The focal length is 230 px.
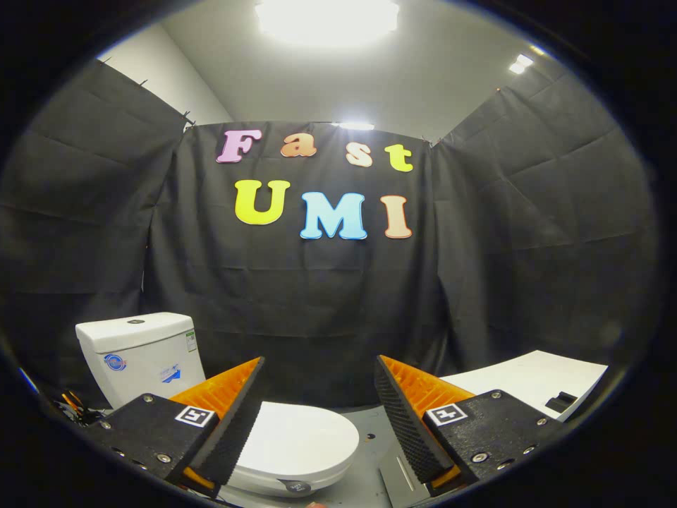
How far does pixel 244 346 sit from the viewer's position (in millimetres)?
1114

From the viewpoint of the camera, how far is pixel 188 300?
1.068 m

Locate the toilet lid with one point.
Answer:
(299, 437)

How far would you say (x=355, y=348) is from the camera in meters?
1.219

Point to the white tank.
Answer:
(140,356)

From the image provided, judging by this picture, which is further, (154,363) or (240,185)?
(240,185)

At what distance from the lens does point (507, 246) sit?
2.601 ft

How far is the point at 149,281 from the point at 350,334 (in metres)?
1.279

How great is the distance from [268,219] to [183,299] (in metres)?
0.739

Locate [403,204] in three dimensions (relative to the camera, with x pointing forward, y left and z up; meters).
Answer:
(1.392, -0.421, 0.361)

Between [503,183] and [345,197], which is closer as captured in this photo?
[503,183]

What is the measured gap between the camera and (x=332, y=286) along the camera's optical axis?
1.255 m

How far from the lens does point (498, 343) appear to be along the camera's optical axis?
0.726 meters

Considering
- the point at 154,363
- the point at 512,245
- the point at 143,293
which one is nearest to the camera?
the point at 154,363

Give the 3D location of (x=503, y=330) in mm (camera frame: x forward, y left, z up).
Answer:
(720, -714, -368)

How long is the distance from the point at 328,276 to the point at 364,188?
667 millimetres

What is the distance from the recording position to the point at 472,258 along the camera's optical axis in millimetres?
1006

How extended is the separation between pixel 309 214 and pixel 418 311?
922mm

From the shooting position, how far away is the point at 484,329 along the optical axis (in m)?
0.838

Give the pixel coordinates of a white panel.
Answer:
[532, 377]
